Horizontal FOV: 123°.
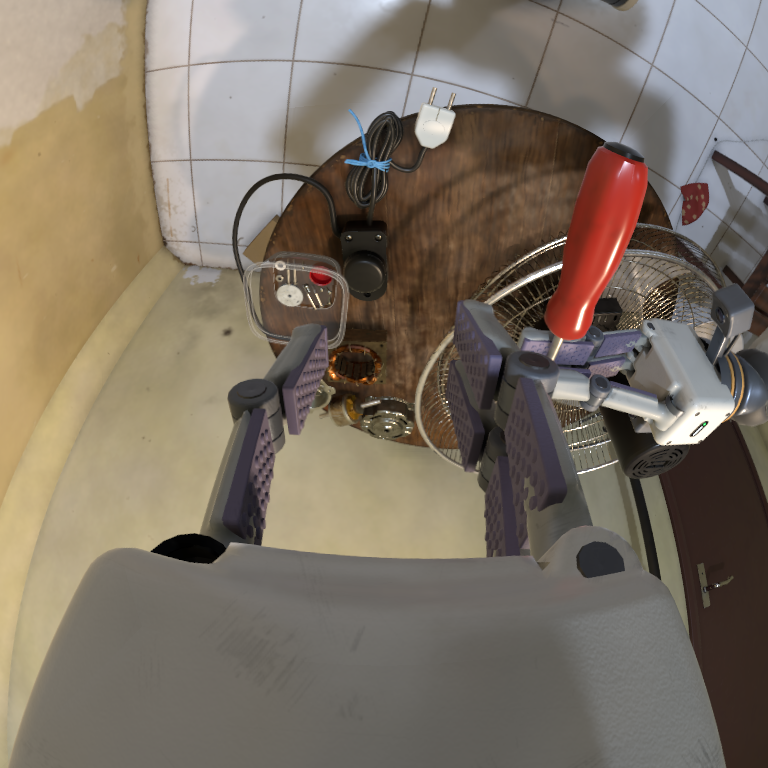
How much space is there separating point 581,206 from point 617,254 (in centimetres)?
2.6

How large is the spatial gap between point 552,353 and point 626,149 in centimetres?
12.0

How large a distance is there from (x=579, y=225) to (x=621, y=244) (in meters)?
0.020

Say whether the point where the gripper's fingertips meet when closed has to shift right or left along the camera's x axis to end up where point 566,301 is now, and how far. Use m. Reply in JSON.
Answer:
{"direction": "right", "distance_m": 0.087}

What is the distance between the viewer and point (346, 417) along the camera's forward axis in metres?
0.620

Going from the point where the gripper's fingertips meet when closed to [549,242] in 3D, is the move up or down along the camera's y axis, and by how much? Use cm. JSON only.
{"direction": "up", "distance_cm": 13.5}

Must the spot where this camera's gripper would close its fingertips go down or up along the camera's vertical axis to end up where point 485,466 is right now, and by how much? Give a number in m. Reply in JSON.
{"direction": "down", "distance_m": 0.031}

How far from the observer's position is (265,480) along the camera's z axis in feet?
0.280

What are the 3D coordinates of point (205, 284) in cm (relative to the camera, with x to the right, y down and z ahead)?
(-59.4, -33.1, 106.2)

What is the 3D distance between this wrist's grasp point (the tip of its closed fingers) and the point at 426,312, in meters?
0.385

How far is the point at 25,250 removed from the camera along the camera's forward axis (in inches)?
17.39

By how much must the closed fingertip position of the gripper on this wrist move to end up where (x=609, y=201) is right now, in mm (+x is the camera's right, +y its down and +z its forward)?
(87, -66, -21)

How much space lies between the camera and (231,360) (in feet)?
2.925

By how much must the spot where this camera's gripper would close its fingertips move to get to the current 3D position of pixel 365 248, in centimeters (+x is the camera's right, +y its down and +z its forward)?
(-2.3, -15.0, 26.1)

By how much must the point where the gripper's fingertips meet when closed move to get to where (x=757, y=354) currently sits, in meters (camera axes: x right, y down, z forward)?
(0.312, -0.019, 0.052)

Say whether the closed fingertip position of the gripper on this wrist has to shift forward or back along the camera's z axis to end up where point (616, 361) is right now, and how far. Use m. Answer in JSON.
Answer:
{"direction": "forward", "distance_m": 0.088}

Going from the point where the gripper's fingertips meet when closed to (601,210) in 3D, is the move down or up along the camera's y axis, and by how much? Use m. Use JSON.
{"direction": "up", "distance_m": 0.064}

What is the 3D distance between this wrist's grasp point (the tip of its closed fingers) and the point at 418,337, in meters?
0.415

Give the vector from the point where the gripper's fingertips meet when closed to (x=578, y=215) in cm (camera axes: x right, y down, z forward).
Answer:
(8.2, -6.7, -0.4)

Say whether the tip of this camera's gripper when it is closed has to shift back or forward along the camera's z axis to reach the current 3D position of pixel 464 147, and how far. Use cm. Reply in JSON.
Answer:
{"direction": "forward", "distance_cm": 18.4}
